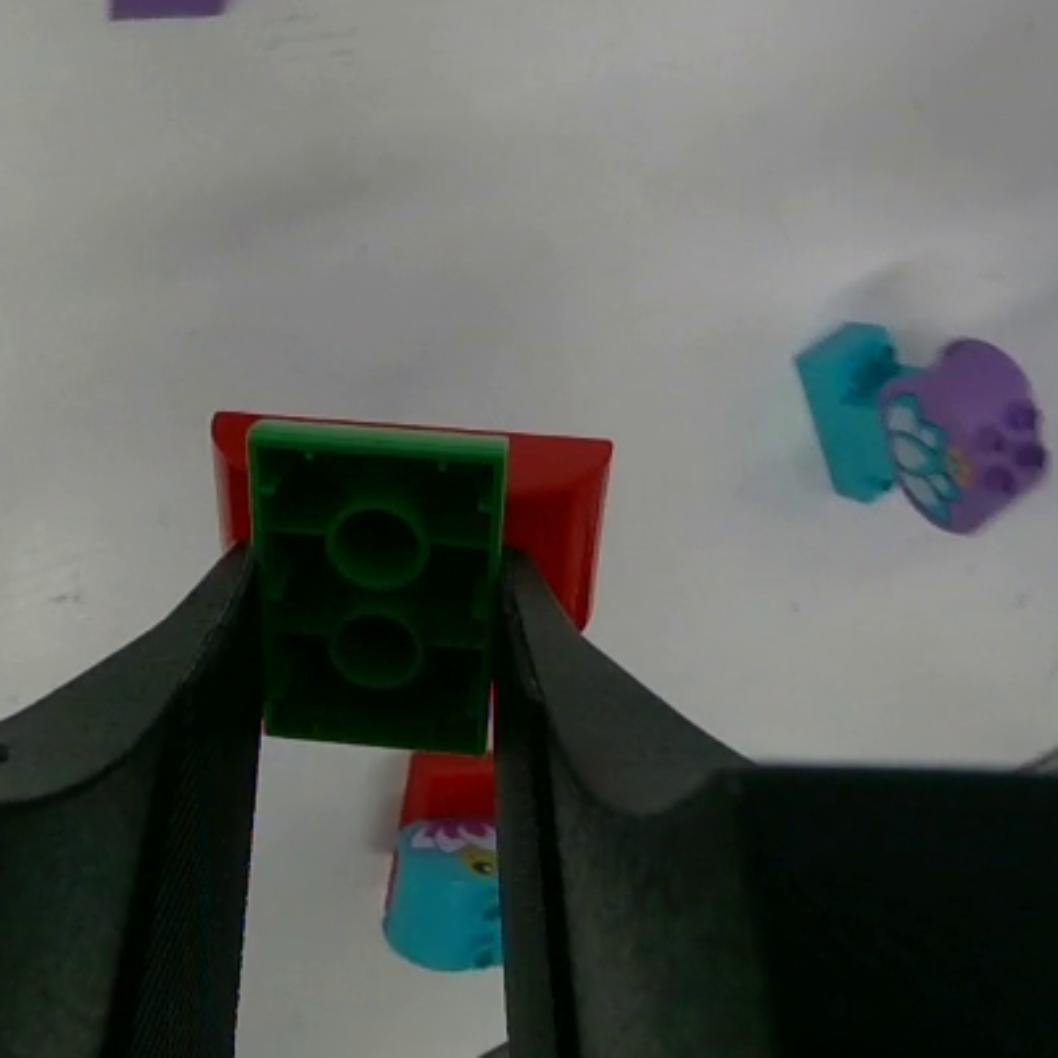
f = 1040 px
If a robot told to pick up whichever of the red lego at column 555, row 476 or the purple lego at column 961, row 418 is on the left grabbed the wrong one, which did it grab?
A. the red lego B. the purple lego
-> B.
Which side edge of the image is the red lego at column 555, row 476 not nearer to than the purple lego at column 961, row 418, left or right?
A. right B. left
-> A.
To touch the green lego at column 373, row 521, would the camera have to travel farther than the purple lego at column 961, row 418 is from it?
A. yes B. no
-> B.
